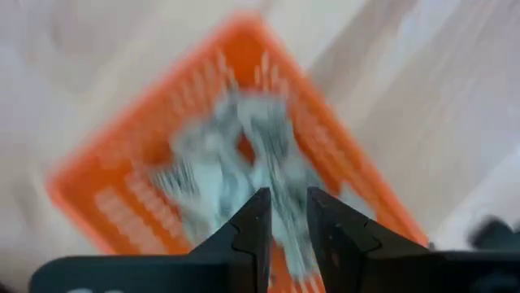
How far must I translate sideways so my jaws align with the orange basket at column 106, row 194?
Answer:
Left: 8.3 centimeters
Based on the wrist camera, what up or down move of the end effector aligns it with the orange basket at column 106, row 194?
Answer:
Down: 0.6 centimeters
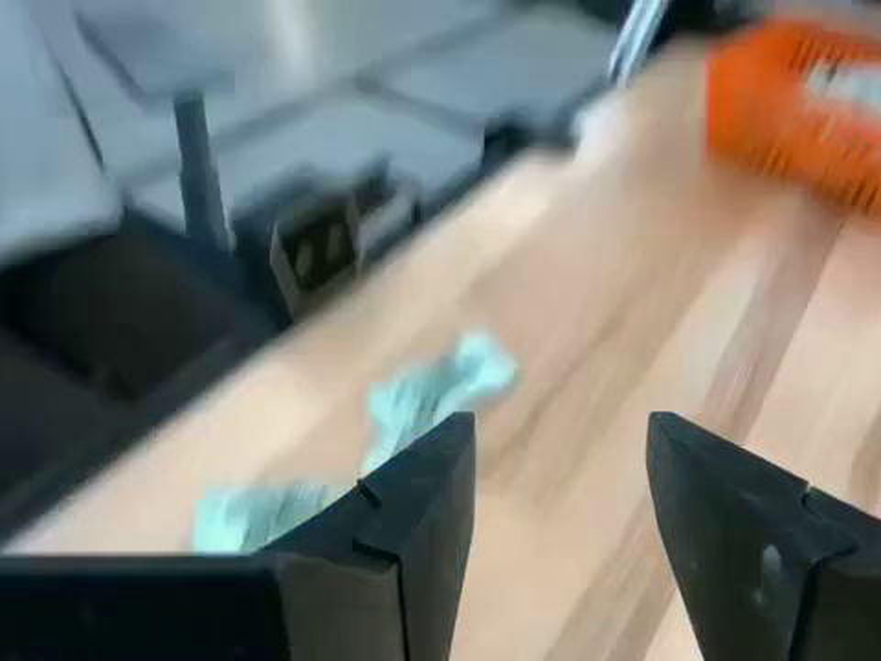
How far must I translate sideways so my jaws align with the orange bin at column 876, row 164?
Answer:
Right: 18.6 centimeters
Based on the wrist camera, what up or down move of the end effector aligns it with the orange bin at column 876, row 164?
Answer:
Up: 3.0 centimeters
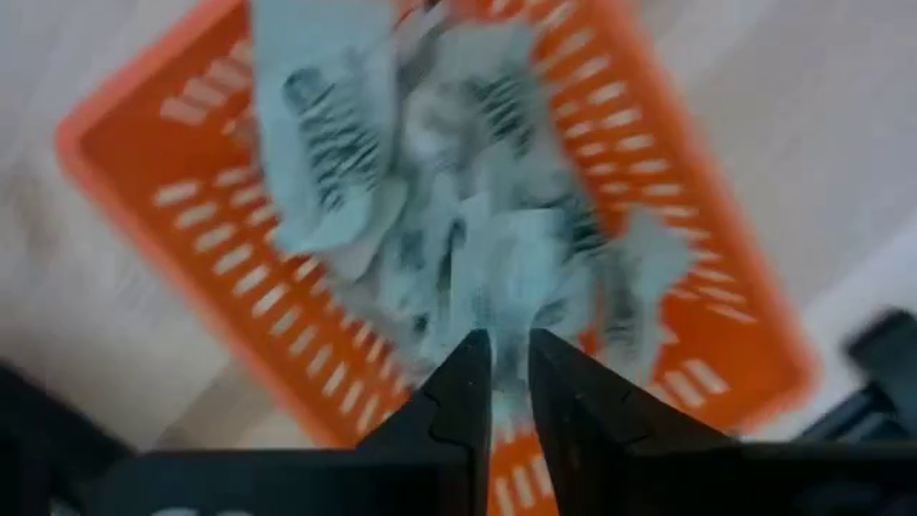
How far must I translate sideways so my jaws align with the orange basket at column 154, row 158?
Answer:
Left: 8.1 centimeters
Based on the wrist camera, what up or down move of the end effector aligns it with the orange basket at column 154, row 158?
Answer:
Up: 4.2 centimeters
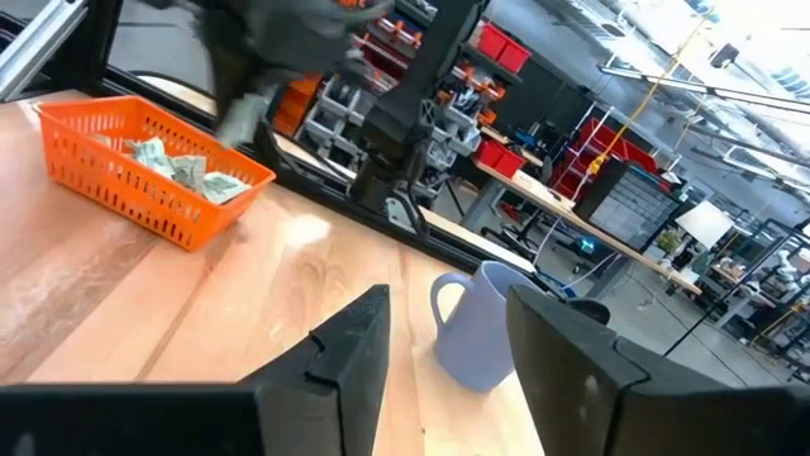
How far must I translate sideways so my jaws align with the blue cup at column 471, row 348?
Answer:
Right: 4.6 centimeters
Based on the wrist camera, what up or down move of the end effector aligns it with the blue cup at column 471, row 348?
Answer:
Down: 17.0 centimeters
